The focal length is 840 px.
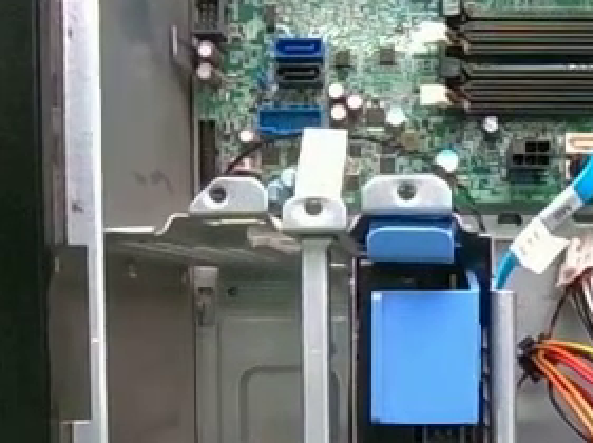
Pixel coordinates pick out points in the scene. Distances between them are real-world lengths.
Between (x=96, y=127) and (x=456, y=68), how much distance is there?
6.04 inches

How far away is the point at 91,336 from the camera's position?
15.9cm

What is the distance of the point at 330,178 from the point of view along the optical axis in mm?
243

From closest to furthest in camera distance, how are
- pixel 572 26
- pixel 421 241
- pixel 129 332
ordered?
pixel 421 241, pixel 129 332, pixel 572 26

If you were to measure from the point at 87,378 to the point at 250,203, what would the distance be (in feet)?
0.15

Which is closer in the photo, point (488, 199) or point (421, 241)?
point (421, 241)

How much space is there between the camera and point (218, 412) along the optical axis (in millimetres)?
320

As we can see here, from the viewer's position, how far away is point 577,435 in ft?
0.98

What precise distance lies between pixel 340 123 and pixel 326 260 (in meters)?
0.15

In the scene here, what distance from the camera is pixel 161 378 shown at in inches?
10.91

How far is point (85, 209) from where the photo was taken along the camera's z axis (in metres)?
0.16

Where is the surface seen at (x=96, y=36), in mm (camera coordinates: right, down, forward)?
(-35, -33, 164)

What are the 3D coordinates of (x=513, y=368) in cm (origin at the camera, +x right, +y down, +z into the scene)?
(4.5, 3.0, 16.7)

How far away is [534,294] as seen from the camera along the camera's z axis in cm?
30.1

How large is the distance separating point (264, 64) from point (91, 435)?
18.5cm

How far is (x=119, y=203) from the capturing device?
25.0cm

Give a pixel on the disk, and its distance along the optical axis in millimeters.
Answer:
[421, 372], 158 millimeters

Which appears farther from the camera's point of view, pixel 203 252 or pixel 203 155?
pixel 203 155
